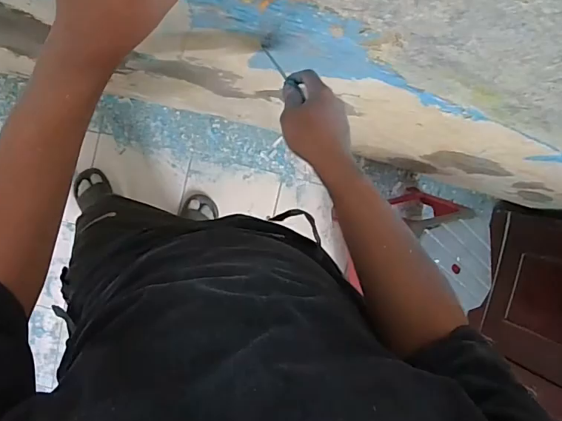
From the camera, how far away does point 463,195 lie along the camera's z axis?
173.5cm

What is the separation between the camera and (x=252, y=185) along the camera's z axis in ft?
4.863

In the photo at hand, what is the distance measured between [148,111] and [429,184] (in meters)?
1.050

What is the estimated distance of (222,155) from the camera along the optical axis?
1.465 meters

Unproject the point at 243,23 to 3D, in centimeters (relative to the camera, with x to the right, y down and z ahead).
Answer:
(-4.0, -22.9, 52.4)

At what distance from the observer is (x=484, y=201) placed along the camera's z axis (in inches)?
69.39

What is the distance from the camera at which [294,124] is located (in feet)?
1.647

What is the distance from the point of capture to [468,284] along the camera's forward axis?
1.205m

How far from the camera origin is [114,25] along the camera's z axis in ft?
0.816

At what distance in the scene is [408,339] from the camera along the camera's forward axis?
39.2 centimetres

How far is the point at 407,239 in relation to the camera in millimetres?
442

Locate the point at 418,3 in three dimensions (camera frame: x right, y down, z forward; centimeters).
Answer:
(13.5, -18.7, 38.1)

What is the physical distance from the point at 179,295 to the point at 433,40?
1.201ft

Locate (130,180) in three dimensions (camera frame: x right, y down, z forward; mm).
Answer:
(-475, -95, 1388)

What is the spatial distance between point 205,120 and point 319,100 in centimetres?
99.6

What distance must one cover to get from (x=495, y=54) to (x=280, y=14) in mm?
244
